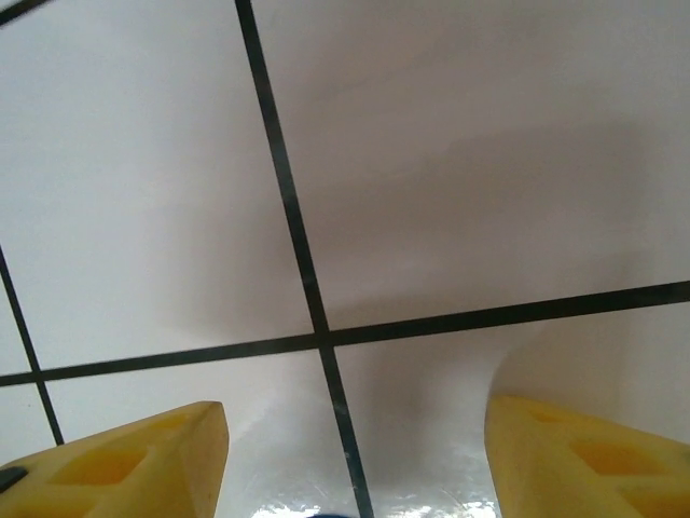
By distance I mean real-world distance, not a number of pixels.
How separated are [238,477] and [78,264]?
0.248ft

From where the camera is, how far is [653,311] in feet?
0.27

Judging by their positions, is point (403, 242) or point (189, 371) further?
point (189, 371)

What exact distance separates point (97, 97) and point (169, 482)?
0.313 ft

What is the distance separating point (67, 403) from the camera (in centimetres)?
13.3

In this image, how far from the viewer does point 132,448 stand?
7.0cm

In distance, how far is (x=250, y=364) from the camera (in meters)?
0.11

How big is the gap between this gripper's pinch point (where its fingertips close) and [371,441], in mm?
15

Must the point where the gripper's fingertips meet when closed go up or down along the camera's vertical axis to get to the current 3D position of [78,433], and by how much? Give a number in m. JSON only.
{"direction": "down", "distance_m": 0.019}

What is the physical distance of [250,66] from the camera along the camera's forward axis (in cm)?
9.5

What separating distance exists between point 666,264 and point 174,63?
11.4 centimetres

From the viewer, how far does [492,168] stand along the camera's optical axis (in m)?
0.09

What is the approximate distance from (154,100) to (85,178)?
31mm

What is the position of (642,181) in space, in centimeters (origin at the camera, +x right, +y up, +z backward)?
(5.5, 1.5, -7.8)

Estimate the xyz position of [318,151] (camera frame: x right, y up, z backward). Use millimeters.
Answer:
(-6, 25, -94)

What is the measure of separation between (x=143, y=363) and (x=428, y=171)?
9.4cm

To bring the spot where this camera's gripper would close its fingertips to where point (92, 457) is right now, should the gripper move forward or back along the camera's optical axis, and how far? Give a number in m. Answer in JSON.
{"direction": "back", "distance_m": 0.024}

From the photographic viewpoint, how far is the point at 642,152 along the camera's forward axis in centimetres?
7.7

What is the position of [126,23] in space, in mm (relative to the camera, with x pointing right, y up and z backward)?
(-53, 59, -103)

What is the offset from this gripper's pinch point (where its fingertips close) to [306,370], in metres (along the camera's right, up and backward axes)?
(-0.011, 0.008, -0.012)

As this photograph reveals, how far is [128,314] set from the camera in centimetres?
11.9

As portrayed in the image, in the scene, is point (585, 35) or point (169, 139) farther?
point (169, 139)

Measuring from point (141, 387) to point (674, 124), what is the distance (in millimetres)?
140

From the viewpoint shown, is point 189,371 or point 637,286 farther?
point 189,371

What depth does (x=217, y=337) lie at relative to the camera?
0.11 meters
